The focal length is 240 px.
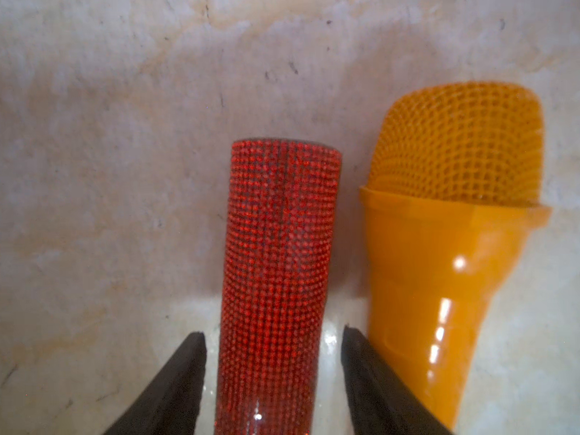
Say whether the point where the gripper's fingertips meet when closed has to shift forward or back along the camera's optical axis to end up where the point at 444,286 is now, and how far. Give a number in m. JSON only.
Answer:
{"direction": "back", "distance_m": 0.019}

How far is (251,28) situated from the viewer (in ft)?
0.331

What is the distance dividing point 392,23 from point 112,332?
7.28 inches

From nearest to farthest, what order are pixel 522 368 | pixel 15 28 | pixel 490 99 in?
1. pixel 490 99
2. pixel 15 28
3. pixel 522 368

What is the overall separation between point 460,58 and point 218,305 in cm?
14.6

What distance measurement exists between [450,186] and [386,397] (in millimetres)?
54

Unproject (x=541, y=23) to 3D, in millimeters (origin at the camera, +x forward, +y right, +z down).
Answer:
(106, 101, -73)

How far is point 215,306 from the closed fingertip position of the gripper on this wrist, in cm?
3.7

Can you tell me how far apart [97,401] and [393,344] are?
0.493 feet

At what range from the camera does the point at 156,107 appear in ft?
0.340

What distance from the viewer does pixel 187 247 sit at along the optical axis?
0.112 metres

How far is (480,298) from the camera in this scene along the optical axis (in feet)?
0.257

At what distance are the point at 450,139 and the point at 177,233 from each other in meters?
0.108

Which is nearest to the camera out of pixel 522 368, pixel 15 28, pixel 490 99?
pixel 490 99

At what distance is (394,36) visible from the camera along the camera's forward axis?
0.339 ft

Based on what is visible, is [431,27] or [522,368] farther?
[522,368]

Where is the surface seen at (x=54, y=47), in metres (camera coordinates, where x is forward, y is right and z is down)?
(0.099, -0.105, -0.070)

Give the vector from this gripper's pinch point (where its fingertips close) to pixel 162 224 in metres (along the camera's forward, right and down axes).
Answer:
(0.015, -0.053, -0.046)

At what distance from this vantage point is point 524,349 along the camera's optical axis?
124 mm

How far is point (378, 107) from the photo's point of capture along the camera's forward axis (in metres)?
0.107

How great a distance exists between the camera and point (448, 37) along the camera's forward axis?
0.104 m

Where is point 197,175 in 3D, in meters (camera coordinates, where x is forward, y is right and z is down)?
(0.108, -0.042, -0.018)

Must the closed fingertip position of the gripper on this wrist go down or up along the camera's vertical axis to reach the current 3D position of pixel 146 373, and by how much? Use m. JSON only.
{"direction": "down", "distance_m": 0.026}

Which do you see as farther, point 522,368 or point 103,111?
point 522,368

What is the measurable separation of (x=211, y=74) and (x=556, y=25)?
14.2 cm

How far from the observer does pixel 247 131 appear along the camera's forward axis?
106 millimetres

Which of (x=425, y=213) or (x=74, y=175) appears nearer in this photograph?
(x=425, y=213)
